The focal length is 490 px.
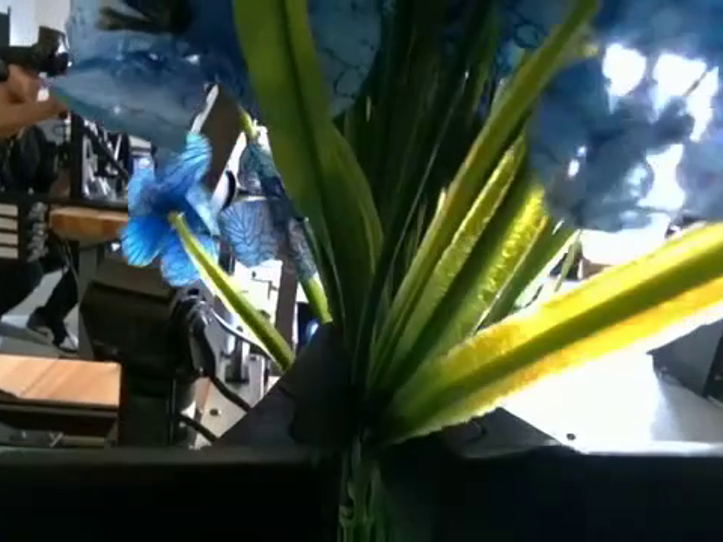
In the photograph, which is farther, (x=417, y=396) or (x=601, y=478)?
(x=417, y=396)

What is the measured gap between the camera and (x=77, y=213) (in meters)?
1.289

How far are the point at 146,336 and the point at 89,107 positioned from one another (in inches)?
9.53

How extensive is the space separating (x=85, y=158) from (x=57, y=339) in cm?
90.6

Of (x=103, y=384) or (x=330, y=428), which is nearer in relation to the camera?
(x=330, y=428)

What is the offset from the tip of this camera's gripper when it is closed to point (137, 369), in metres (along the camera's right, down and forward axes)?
(-0.162, 0.054, 0.229)

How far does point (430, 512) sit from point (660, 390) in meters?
3.322

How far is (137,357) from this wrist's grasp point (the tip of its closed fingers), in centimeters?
27.9

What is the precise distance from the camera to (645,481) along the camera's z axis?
0.036 metres

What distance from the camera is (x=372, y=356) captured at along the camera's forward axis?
89mm

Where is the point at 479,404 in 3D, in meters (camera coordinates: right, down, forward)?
(0.016, 0.018, 0.069)

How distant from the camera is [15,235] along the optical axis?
1.325 m

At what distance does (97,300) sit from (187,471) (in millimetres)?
333

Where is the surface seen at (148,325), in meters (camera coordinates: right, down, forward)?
(-0.144, 0.037, 0.317)

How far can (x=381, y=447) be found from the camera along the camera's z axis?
0.085 meters

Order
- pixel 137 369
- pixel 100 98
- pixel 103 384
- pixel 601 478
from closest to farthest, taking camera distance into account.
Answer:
pixel 601 478 → pixel 100 98 → pixel 137 369 → pixel 103 384

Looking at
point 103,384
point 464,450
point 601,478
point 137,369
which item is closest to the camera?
point 601,478

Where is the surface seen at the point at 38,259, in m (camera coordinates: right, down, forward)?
(-0.972, -0.034, 1.377)

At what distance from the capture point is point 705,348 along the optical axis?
287.7 centimetres

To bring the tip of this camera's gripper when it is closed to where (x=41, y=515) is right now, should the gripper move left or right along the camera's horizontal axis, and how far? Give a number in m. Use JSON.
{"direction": "left", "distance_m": 0.023}

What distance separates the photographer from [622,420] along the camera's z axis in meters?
2.421

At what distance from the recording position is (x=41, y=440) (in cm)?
33.4

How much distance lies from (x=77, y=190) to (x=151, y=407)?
1.324 m

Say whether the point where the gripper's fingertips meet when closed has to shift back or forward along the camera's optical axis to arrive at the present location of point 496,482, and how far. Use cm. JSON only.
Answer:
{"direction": "back", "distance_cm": 6.4}

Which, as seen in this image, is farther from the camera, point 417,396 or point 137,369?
point 137,369

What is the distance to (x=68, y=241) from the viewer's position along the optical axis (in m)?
1.312

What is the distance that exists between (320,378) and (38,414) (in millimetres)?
400
